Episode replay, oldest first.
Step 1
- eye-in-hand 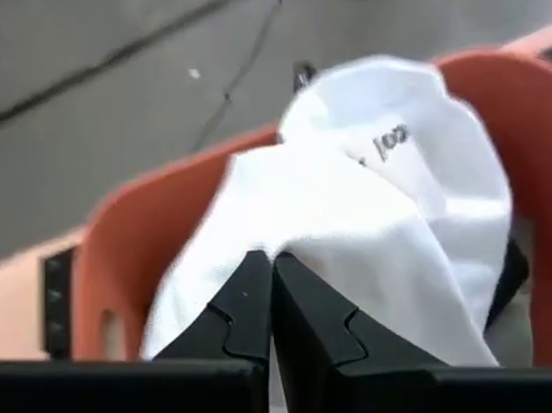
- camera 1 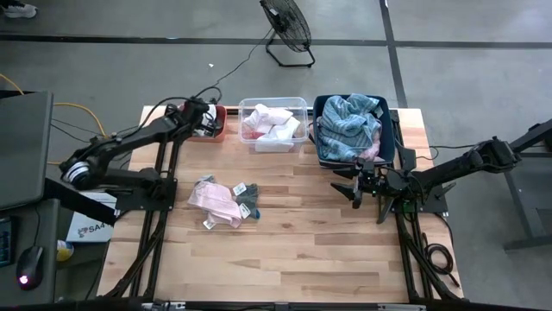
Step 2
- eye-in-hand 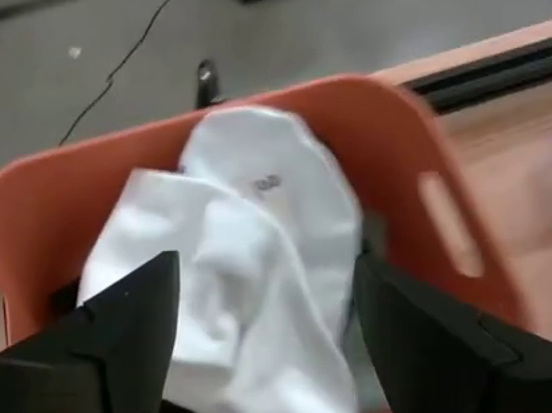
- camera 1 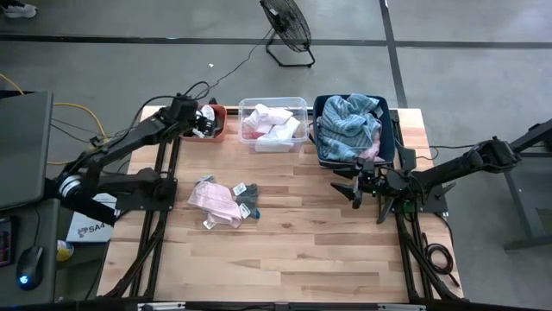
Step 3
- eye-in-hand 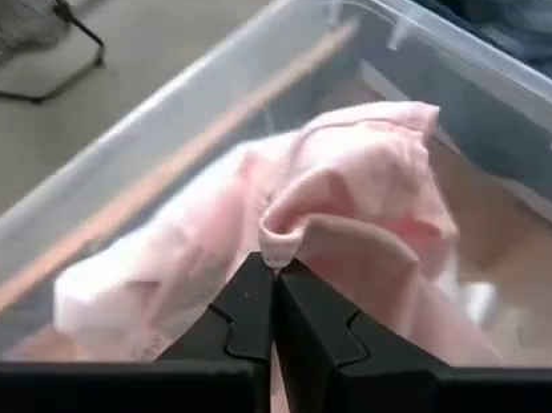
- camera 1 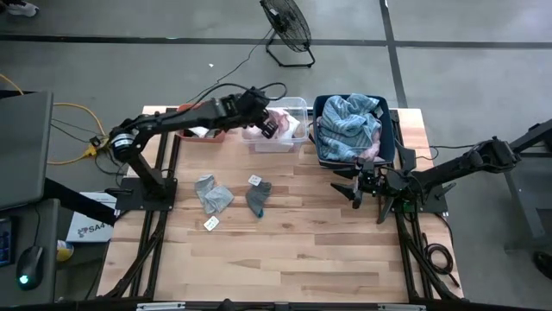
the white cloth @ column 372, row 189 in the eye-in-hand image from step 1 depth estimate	11.4 cm
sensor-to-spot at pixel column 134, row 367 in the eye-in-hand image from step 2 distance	7.1 cm
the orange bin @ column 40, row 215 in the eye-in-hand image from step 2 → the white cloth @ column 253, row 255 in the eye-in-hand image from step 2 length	10.2 cm
